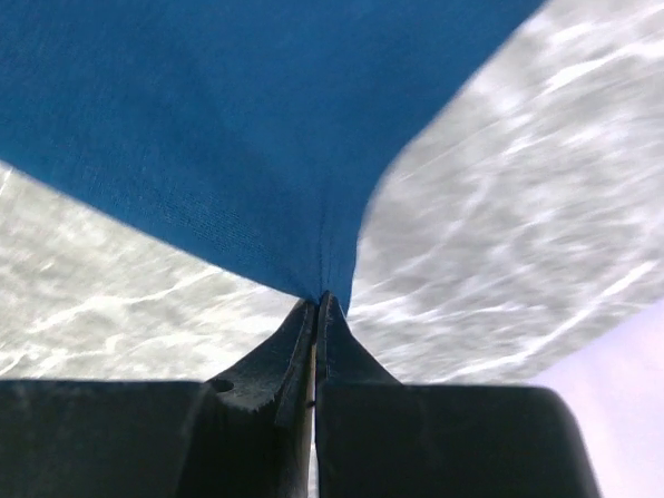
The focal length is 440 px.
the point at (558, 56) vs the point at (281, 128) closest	The point at (281, 128)
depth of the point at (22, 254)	0.18 metres
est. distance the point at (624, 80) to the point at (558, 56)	0.03 metres
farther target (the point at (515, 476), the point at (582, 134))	The point at (582, 134)
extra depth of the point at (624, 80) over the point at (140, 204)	0.03 metres
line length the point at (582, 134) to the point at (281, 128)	0.13 metres
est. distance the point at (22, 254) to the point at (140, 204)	0.07 metres
